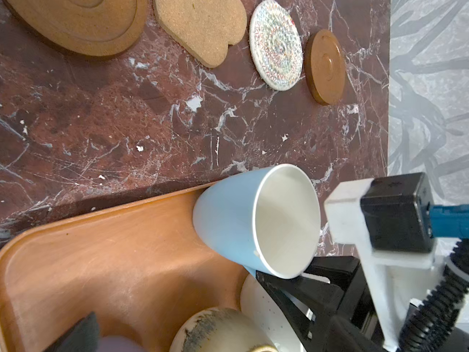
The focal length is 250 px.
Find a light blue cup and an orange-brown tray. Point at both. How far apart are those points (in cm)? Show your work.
Light blue cup: pixel (250, 221), depth ≈ 17.5 cm
Orange-brown tray: pixel (124, 262), depth ≈ 22.2 cm
Gap in the image plane ≈ 11.4 cm
Depth gap = 22.2 − 17.5 = 4.7 cm
Total distance = √(gap in the image plane² + depth gap²) = √(11.4² + 4.7²) = 12.3 cm
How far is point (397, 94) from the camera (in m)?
0.640
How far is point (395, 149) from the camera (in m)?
0.650
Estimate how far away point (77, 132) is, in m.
0.199
